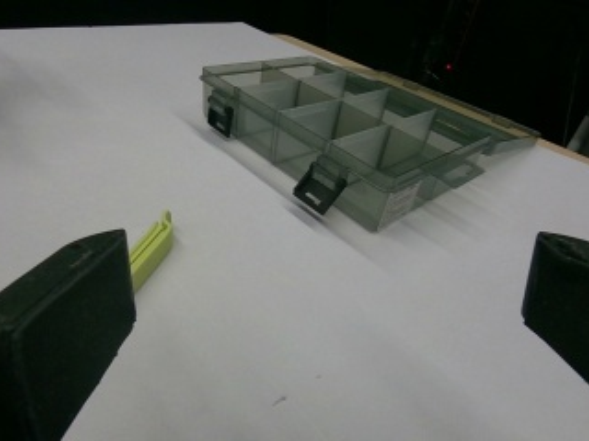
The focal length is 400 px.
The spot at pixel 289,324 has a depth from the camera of 18.5 centimetres.
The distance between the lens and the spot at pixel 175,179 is 26.6 centimetres.
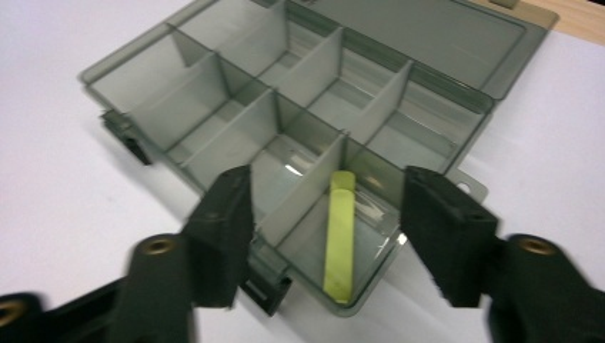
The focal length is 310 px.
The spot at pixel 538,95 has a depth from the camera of 20.9 centimetres.
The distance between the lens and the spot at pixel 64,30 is 27.0 centimetres.
